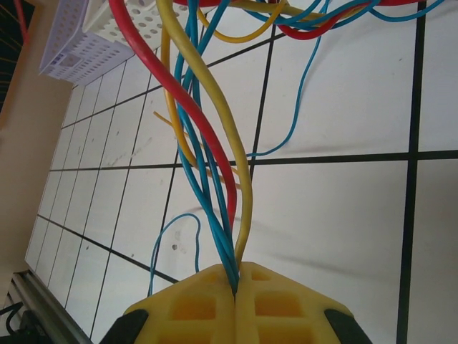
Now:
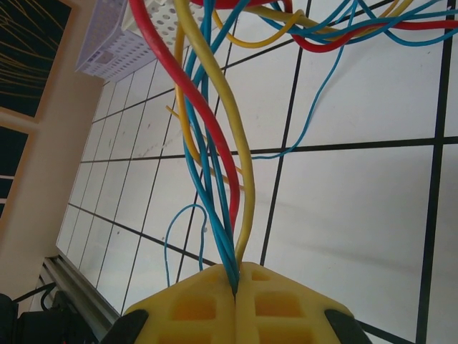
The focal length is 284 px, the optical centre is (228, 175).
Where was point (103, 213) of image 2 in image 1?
[72, 226]
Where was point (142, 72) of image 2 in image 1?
[111, 75]
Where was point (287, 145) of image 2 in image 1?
[257, 157]
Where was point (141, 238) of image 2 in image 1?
[110, 254]
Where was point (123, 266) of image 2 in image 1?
[93, 284]
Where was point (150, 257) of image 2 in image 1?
[120, 274]
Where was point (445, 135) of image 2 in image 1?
[419, 149]
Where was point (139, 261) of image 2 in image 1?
[108, 279]
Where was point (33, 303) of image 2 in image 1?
[0, 323]
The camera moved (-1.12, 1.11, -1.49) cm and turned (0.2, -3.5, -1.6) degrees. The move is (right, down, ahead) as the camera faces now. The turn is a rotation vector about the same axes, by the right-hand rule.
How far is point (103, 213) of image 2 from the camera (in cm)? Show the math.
In image 1: (72, 226)
Lens distortion: small
With the camera's turn undone = (72, 226) rotated by (-0.2, 3.5, 1.6) degrees = (92, 221)
Parallax in x = 92 − 103 = -11 px
Pixels from centre = 92 − 228 = -136 px
Depth = (focal length × move right − pixels from centre × move ahead) ÷ parallax = (284 × (-1.12) − (-136) × (-1.49)) ÷ (-11) = (-318.08 − 202.64) ÷ (-11) = -520.72 ÷ (-11) = 47.3 cm
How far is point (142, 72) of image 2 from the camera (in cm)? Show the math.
In image 1: (111, 75)
Lens distortion: small
With the camera's turn undone = (111, 75) rotated by (-0.2, 3.5, 1.6) degrees = (134, 75)
Parallax in x = 134 − 142 = -8 px, too small to triangulate
Depth by eye ≈ 50.8 cm
